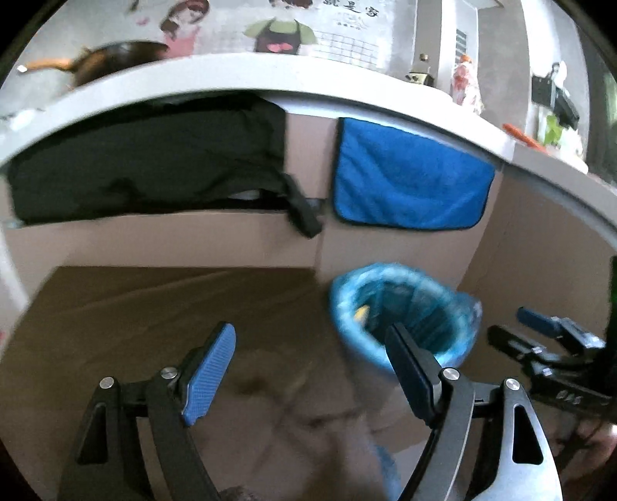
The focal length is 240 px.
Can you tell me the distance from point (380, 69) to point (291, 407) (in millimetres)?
1056

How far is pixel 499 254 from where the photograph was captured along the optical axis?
42.2 cm

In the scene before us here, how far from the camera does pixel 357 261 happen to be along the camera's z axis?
0.443m

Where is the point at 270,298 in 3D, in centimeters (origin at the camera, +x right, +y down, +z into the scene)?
(-5.7, 5.7, 34.9)

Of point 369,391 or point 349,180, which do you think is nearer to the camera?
point 369,391

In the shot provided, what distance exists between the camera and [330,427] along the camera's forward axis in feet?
0.642

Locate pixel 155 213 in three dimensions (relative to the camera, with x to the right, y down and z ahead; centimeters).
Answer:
(-25.0, -7.7, 32.5)

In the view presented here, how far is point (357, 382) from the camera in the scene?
255 millimetres

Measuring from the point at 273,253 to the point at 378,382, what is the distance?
0.265m

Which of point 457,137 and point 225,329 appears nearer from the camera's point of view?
point 225,329

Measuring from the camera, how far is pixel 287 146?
31.0 centimetres

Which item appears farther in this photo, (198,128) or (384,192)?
(384,192)

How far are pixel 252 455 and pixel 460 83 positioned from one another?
0.937 metres

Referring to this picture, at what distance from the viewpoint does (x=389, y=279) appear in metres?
0.427

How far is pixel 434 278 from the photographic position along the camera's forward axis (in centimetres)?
51.2

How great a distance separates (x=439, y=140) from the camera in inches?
13.61

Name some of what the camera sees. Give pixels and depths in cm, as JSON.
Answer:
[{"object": "brown mat", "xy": [154, 308], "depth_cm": 28.8}]

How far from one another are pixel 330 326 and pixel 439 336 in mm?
211
